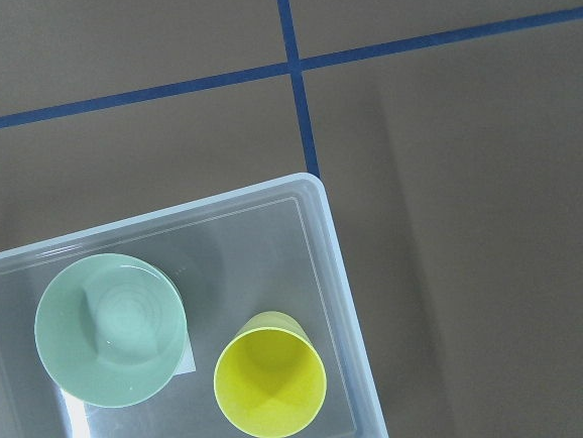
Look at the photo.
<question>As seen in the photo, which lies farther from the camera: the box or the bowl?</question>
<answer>bowl</answer>
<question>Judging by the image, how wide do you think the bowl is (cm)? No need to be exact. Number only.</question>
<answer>12</answer>
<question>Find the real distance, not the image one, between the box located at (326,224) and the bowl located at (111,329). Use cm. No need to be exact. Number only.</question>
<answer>21</answer>
